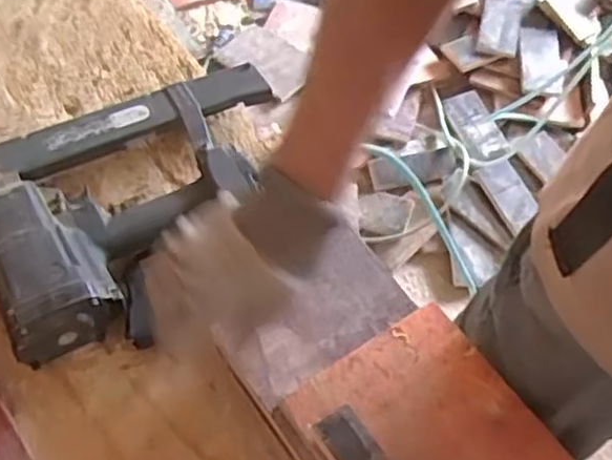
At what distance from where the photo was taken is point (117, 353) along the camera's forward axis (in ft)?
1.98

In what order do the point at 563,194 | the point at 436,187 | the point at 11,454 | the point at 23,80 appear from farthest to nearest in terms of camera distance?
the point at 436,187 → the point at 23,80 → the point at 11,454 → the point at 563,194

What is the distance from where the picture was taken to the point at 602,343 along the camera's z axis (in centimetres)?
43.3

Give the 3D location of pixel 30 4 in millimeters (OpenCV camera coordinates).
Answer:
(-312, -255, 821)

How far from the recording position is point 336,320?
580mm

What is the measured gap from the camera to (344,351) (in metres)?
0.57

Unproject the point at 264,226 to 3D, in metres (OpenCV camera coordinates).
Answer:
(-0.027, -0.002, 0.463)

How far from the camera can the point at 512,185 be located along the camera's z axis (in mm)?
1493

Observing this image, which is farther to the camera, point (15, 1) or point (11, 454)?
point (15, 1)

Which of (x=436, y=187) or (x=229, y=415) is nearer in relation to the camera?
(x=229, y=415)

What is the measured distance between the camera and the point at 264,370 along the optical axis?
55.2 centimetres

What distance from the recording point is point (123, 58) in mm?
802

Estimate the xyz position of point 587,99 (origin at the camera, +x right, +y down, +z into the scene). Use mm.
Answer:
(600, -279, 1624)

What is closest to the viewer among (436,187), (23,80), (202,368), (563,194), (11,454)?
(563,194)

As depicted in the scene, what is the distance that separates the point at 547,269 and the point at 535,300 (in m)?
0.07

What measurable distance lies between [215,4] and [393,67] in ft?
4.60

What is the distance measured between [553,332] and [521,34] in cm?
134.1

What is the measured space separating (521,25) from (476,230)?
1.821ft

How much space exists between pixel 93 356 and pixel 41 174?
17.6cm

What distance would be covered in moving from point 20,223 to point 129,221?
0.09m

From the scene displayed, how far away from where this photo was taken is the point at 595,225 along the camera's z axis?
0.41m

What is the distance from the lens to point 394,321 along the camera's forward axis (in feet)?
1.93

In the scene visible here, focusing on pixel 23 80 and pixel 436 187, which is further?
pixel 436 187
